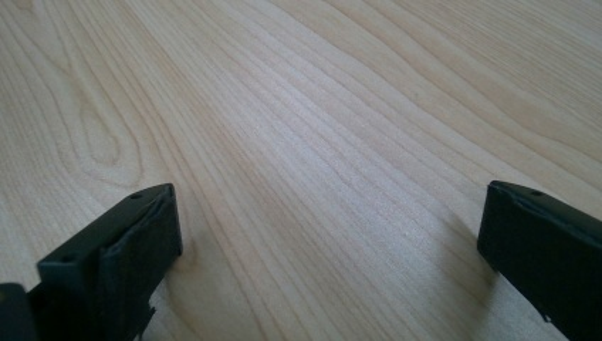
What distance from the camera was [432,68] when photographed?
0.130m

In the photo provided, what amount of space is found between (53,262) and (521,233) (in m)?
0.093

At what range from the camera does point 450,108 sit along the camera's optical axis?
120 millimetres

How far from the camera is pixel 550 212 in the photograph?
64 millimetres

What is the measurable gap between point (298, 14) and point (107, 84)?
0.089 m

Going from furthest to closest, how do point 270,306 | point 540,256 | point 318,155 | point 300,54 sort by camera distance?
1. point 300,54
2. point 318,155
3. point 270,306
4. point 540,256

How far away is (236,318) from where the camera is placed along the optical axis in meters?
0.085

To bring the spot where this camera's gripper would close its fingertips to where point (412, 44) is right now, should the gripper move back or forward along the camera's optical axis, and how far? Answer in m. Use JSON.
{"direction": "forward", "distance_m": 0.024}

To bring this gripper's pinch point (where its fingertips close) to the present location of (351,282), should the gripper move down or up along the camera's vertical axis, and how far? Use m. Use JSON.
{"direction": "down", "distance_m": 0.026}

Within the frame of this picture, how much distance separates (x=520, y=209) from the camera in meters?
0.069

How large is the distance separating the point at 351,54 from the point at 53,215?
0.412 ft

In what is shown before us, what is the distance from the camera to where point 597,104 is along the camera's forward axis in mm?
121

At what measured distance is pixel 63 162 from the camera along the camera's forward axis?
4.27 inches

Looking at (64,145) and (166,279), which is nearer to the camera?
(166,279)

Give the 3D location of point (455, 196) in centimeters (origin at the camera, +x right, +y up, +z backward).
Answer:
(5.2, -0.9, -10.3)

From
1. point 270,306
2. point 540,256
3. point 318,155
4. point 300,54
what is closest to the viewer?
point 540,256

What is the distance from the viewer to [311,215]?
0.328 ft

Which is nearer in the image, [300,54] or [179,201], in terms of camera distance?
[179,201]

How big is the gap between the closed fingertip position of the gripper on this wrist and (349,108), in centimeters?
3.3

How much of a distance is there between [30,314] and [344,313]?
69 millimetres

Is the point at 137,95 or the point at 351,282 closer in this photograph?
the point at 351,282

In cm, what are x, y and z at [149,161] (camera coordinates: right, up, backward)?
(-5.3, 0.3, -10.9)

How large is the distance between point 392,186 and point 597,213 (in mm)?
66

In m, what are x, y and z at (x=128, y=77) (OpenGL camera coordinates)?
(-0.071, 0.038, -0.127)

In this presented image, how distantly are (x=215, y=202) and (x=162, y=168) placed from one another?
2.4cm

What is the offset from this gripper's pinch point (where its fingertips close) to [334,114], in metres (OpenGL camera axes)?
(0.004, 0.028, -0.006)

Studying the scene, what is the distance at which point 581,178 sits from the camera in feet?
0.348
